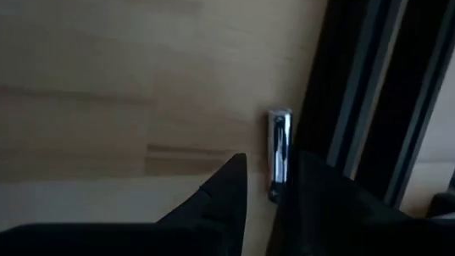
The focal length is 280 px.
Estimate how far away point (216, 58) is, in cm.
10.0
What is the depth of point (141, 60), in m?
0.088
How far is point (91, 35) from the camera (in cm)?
7.9
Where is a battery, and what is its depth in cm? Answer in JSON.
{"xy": [279, 156], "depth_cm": 11.9}
